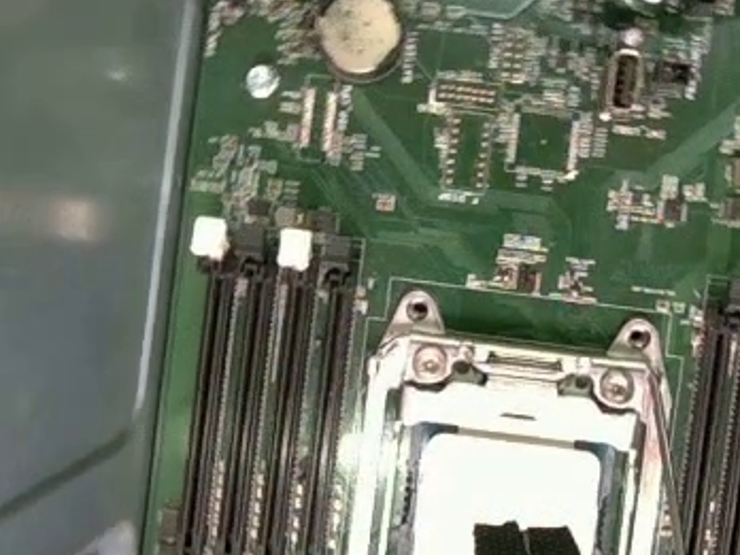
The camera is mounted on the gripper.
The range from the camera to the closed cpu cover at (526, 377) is 20.5 centimetres.
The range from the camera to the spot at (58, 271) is 16.9 centimetres.
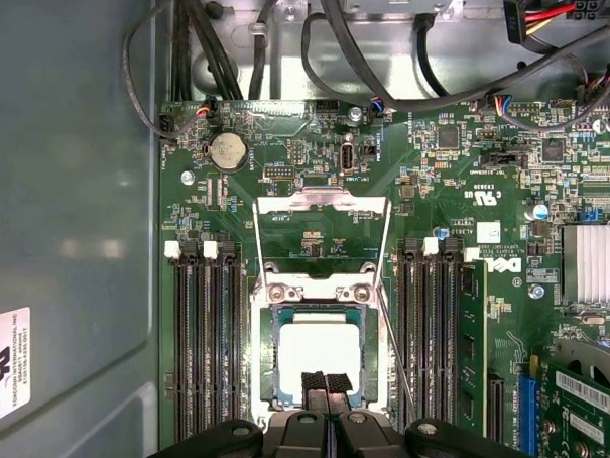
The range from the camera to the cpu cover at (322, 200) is 22.3 centimetres.
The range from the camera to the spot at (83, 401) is 15.3 centimetres.
